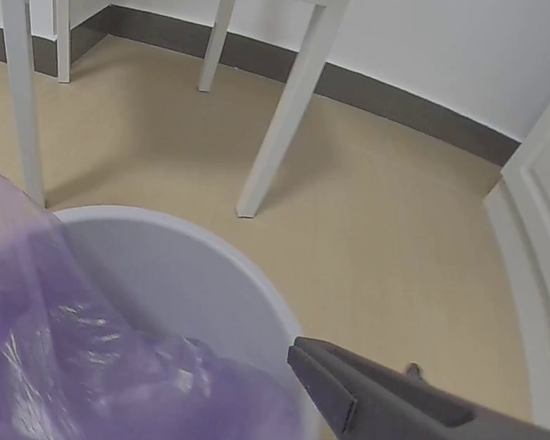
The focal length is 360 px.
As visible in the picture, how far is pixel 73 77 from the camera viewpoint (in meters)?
0.687

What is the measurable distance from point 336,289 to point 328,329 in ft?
0.230

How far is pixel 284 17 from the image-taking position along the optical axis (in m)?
0.844

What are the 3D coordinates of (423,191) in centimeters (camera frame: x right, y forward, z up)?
(34.0, 86.3, 5.6)

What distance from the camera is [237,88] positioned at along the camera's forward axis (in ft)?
2.864

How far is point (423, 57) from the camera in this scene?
0.902m

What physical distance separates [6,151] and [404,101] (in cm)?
96.7

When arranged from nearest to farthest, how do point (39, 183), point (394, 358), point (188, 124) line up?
point (39, 183), point (394, 358), point (188, 124)

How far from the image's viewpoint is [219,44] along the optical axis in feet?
2.399

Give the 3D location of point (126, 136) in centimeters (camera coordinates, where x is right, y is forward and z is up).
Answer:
(-26.9, 63.0, 15.5)

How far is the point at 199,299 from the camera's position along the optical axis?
276 millimetres

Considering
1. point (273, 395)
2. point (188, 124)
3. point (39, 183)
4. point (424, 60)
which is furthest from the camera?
point (424, 60)

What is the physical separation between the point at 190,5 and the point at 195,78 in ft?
0.649

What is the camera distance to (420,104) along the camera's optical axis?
99.3cm

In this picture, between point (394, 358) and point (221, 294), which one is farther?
point (394, 358)

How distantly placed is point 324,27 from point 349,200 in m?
0.402

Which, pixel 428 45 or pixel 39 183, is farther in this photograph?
pixel 428 45

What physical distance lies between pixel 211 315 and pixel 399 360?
0.389 meters

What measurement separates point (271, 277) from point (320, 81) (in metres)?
0.614

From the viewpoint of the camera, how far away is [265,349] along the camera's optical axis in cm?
24.7

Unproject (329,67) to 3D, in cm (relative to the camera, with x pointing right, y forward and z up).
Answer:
(15.9, 93.8, 38.4)

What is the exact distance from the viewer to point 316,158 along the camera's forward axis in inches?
31.18
